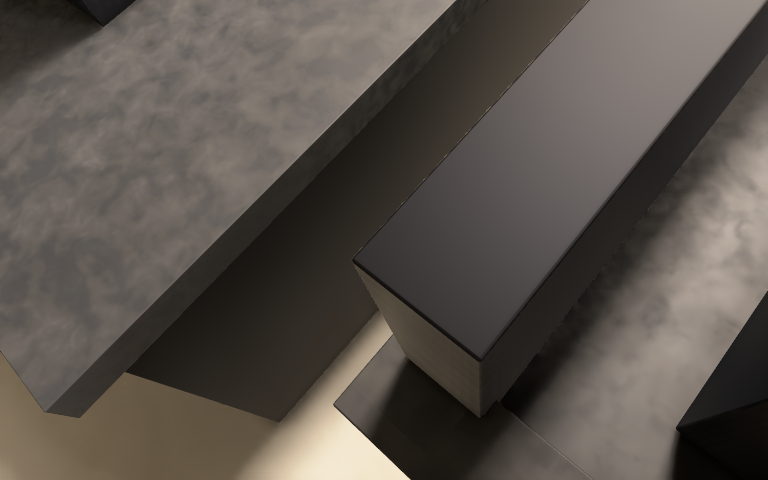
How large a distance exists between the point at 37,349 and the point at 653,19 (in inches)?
27.72

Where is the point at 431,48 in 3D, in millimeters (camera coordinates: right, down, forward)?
(70, -281, 786)

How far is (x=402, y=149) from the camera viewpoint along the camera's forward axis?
100.5 cm

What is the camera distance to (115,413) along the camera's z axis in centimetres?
141.1

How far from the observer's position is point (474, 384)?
29.5 centimetres

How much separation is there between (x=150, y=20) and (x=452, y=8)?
479mm

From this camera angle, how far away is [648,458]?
1.424 feet

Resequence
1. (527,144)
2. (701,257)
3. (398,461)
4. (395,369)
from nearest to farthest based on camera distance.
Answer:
(527,144) → (398,461) → (395,369) → (701,257)

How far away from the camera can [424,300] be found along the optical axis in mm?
248

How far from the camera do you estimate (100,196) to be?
2.360 feet

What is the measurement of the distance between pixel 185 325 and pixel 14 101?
43.9 centimetres

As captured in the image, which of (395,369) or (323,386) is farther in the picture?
(323,386)

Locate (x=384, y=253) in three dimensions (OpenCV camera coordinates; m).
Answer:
(0.000, 0.007, 0.262)

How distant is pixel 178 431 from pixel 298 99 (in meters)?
1.012

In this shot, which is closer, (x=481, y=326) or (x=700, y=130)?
(x=481, y=326)

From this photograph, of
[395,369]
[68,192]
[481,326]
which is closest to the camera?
[481,326]

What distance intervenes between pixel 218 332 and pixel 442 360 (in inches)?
25.62

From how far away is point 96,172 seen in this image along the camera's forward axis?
73.8 centimetres

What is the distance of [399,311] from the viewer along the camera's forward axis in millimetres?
280

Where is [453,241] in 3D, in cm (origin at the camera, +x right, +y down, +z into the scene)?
(3.4, 0.1, 25.9)

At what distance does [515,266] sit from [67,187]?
70.1 centimetres

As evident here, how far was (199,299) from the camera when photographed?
789mm

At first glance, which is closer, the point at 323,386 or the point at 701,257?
the point at 701,257
